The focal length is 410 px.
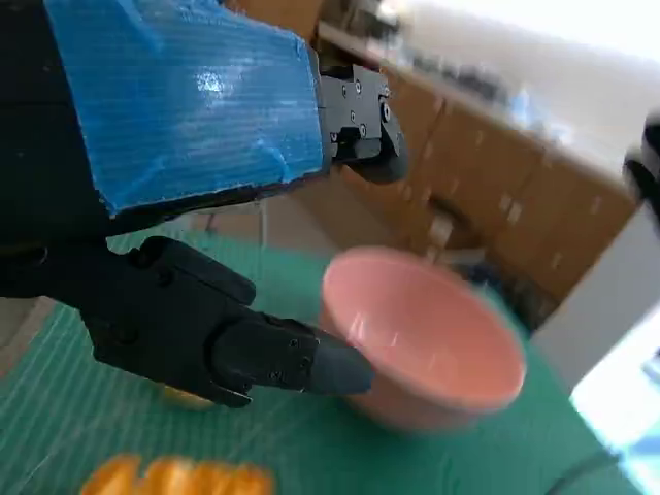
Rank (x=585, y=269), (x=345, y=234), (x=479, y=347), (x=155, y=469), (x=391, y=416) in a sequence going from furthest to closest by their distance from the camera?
(x=345, y=234), (x=585, y=269), (x=479, y=347), (x=391, y=416), (x=155, y=469)

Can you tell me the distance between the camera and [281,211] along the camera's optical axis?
83.24 inches

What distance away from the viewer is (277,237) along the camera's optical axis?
188.8cm

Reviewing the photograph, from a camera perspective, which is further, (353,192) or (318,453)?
(353,192)

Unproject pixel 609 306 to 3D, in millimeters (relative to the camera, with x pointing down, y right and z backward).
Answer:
(129, 639, -910)

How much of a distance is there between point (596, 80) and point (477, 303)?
182.7cm

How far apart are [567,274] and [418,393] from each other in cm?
163.2

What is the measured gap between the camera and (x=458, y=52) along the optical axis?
94.60 inches

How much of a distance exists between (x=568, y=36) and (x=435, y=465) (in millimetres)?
2148

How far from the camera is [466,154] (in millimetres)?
2024

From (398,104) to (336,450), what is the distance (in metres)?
2.359

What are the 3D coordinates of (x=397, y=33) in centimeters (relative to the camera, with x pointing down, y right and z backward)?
(-151.9, 48.3, -281.7)

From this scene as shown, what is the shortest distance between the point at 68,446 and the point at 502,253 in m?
1.875

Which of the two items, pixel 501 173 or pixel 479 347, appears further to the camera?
pixel 501 173

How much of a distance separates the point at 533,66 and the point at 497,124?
413 millimetres

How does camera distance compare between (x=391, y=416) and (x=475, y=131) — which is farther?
(x=475, y=131)

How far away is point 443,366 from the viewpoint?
416mm

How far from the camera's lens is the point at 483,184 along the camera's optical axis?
1947mm

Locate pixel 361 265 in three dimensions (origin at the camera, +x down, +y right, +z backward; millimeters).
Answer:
(16, 34, -419)

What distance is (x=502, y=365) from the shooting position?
14.54 inches

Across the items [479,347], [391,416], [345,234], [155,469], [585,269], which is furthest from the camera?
[345,234]

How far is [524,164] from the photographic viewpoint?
1782 millimetres

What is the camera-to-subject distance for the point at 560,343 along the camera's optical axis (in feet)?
3.316
